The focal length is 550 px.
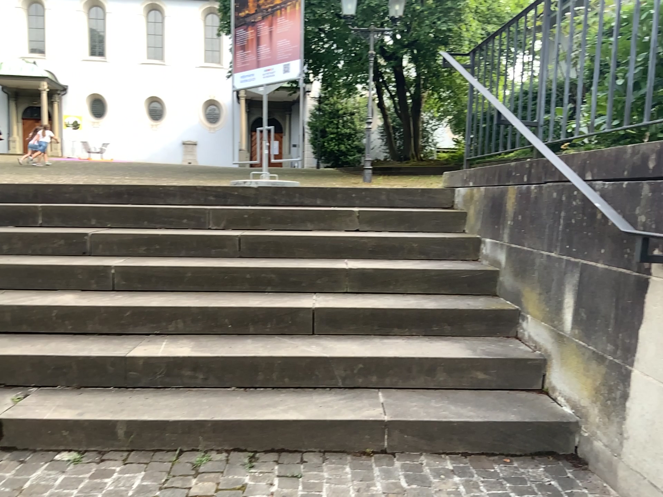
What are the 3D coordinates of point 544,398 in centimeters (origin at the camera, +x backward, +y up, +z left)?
(-232, -63, -91)

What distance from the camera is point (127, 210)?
3863mm

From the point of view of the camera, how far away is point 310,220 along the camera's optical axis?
368 cm

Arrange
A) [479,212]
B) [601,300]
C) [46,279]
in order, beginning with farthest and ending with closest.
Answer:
[479,212] > [46,279] > [601,300]

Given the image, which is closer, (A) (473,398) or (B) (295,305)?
(A) (473,398)

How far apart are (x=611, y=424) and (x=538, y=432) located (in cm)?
29

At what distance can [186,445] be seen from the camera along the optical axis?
2.14 meters

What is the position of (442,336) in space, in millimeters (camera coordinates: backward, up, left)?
(-2607, -413, -549)

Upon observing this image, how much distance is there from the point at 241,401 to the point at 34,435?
2.63 ft

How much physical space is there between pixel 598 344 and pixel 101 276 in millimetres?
2495

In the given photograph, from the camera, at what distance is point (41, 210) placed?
12.6ft

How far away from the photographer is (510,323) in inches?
107

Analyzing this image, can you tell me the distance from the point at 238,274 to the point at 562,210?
1.70 metres

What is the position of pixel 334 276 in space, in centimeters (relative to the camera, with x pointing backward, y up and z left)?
(-310, -16, -4)

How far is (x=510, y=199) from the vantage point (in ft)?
9.42

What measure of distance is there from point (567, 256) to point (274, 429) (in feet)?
4.51

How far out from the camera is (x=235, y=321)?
8.93 ft

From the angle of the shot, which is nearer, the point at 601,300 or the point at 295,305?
the point at 601,300

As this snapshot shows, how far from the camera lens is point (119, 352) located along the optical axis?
250 centimetres

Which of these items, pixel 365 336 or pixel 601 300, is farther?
pixel 365 336

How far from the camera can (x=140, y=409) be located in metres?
2.24

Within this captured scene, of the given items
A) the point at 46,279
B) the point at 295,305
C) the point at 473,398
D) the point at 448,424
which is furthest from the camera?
the point at 46,279

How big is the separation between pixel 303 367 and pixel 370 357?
0.98ft
